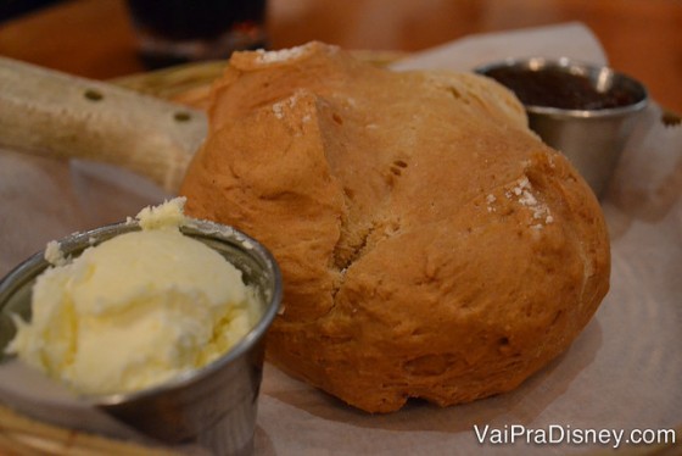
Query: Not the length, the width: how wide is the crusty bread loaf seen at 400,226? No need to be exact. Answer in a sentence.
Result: Width-wise, the crusty bread loaf seen at 400,226 comes in at 5 in.
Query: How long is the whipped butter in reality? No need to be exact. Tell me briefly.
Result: At its longest, the whipped butter measures roughly 2 in.
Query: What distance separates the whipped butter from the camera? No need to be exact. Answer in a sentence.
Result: From the viewpoint of this photo, the whipped butter is 9 in away.
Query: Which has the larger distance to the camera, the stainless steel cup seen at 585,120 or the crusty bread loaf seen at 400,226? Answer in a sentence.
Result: Between the crusty bread loaf seen at 400,226 and the stainless steel cup seen at 585,120, the one that lies farther from the camera is the stainless steel cup.
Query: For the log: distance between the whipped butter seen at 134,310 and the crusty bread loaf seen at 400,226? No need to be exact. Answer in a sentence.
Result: The direct distance between the whipped butter seen at 134,310 and the crusty bread loaf seen at 400,226 works out to 3 in.
